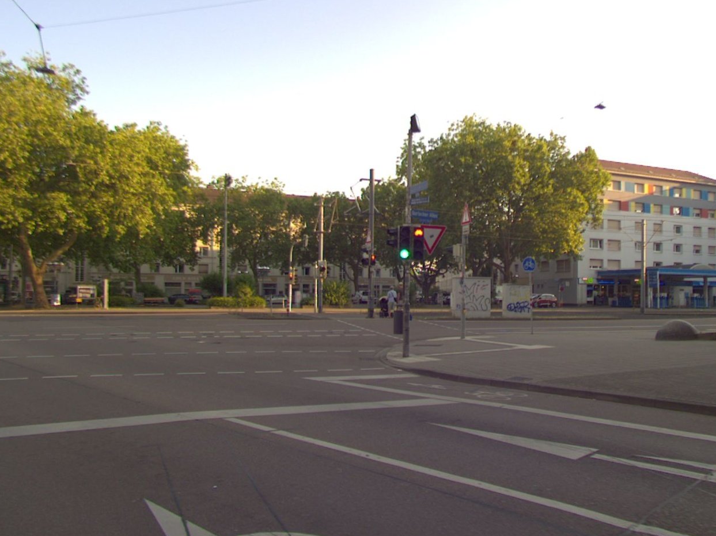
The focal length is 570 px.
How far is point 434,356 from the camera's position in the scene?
14.5 m

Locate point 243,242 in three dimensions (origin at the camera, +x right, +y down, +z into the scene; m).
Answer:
(-14.67, -3.20, 76.97)

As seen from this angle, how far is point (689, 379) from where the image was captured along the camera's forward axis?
8.76m

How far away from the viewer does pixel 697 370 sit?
382 inches

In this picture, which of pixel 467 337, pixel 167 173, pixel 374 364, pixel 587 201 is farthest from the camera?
pixel 587 201

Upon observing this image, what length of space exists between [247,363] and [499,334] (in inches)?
495

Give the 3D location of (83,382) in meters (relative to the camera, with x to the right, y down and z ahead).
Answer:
(-4.49, 1.84, 10.02)

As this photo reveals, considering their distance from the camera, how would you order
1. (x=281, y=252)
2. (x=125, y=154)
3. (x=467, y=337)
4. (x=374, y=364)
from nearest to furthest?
(x=374, y=364) < (x=467, y=337) < (x=125, y=154) < (x=281, y=252)

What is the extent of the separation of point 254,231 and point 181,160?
80.7ft

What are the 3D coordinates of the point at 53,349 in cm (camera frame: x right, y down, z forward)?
(-784, 208, 1590)

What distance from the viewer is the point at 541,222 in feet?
178

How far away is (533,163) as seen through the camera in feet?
186

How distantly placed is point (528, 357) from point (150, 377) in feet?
26.3

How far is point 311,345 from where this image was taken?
1772cm

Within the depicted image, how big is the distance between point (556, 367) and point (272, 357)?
7.03 m

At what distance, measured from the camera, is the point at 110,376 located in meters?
10.8

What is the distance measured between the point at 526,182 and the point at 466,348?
4290 cm

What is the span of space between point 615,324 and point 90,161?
130ft

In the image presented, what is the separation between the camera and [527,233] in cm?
5918

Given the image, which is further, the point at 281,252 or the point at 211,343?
the point at 281,252

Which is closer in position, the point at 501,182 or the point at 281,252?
the point at 501,182

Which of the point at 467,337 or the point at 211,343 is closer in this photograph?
the point at 211,343

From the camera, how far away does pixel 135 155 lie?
50887mm
